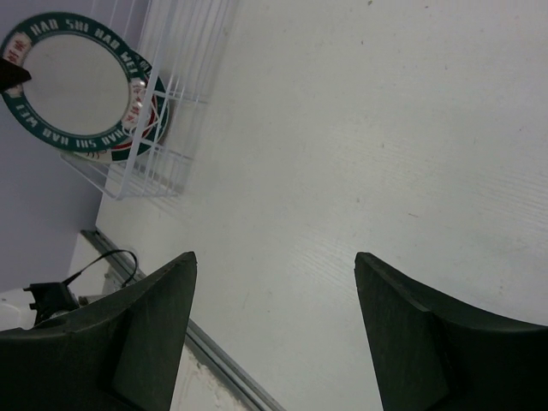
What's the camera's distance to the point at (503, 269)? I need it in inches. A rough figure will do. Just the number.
11
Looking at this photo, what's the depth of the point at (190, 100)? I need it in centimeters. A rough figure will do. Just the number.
60
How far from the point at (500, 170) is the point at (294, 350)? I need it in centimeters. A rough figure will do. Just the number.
29
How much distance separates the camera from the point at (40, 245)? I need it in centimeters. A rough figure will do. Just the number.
78
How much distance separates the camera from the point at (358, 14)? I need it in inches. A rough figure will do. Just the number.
16
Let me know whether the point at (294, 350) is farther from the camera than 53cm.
no
